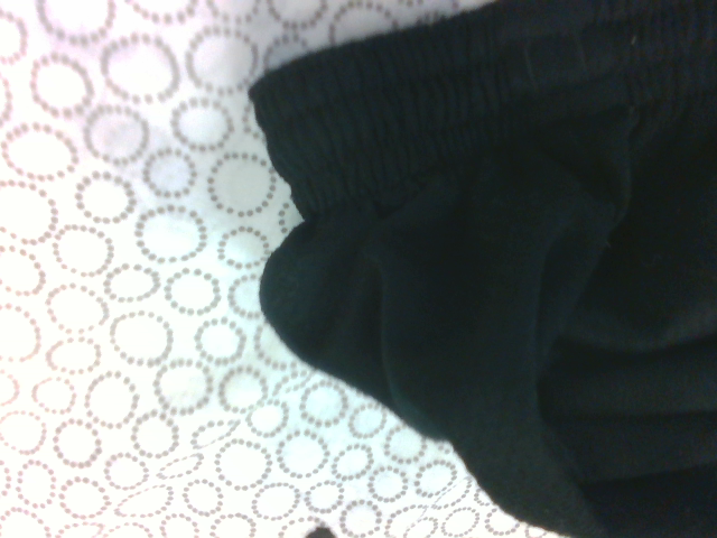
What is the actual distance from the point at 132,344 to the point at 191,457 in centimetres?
3.8

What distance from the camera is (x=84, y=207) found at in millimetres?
160

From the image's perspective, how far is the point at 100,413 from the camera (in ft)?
0.593

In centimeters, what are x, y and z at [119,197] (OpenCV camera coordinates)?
(-5.7, -1.5, 16.1)

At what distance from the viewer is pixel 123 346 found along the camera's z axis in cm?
17.5

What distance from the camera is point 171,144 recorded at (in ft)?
0.518

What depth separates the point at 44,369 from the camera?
17.3 centimetres

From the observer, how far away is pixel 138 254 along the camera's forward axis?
6.55 inches

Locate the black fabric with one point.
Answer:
[504,281]

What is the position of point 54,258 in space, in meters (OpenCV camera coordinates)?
(-0.073, -0.001, 0.163)

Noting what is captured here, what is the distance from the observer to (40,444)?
0.182 meters

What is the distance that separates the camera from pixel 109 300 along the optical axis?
0.169 meters

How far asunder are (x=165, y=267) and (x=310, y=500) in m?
0.083
